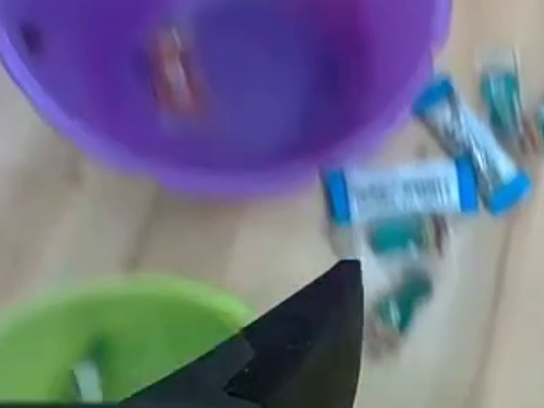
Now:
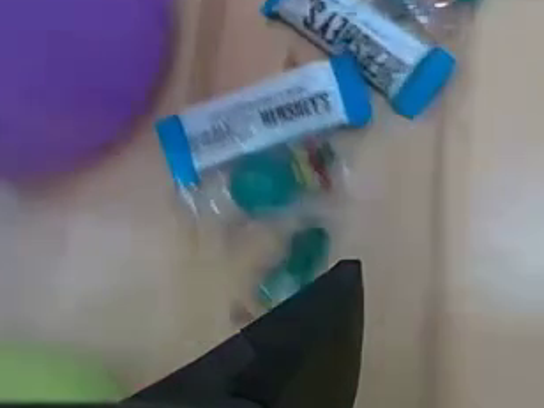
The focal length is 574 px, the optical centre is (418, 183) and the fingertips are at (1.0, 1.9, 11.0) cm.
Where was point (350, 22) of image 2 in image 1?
[472, 135]
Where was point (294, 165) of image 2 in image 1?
[422, 228]
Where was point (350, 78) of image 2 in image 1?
[465, 175]
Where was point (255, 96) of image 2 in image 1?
[401, 172]
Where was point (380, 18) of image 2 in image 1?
[491, 139]
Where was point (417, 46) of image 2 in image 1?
[509, 165]
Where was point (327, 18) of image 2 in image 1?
[458, 128]
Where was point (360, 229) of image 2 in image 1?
[450, 286]
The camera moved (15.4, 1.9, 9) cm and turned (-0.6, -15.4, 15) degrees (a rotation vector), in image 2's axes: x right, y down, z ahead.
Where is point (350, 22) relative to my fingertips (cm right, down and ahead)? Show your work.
Match in image 1: (472, 135)
Lens distortion: small
Corrected for the turn = (472, 135) rotated by (0.6, 15.4, -15) degrees = (617, 92)
Disparity in x = 617 - 350 = 267 px
Pixels from centre = 617 - 418 = 199 px
Depth = (focal length · move right - pixels from centre · move ahead) / disparity = (574 · 15.4 - 199 · 9) / 267 = (8839.6 - 1791) / 267 = 7048.6 / 267 = 26.4 cm
Right of the camera = (x - centre x) · depth / focal length = (350 - 418) · 26.4 / 574 = -3.1 cm
Down from the camera = (y - centre y) · depth / focal length = (22 - 183) · 26.4 / 574 = -7.4 cm
From the fingertips = (right, down, depth) - fingertips = (-3.1, -7.4, 26.4) - (1.0, 1.9, 11.0) = (-4.1, -9.3, 15.4) cm
Between the fingers? no
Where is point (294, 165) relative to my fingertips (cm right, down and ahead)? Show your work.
Match in image 1: (422, 228)
Lens distortion: small
Corrected for the turn = (422, 228) rotated by (0.6, 15.4, -15) degrees = (590, 200)
Disparity in x = 590 - 294 = 296 px
Pixels from centre = 590 - 418 = 172 px
Depth = (focal length · move right - pixels from centre · move ahead) / disparity = (574 · 15.4 - 172 · 9) / 296 = (8839.6 - 1548) / 296 = 7291.6 / 296 = 24.6 cm
Right of the camera = (x - centre x) · depth / focal length = (294 - 418) · 24.6 / 574 = -5.3 cm
Down from the camera = (y - centre y) · depth / focal length = (165 - 183) · 24.6 / 574 = -0.8 cm
From the fingertips = (right, down, depth) - fingertips = (-5.3, -0.8, 24.6) - (1.0, 1.9, 11.0) = (-6.3, -2.7, 13.6) cm
Between the fingers? no
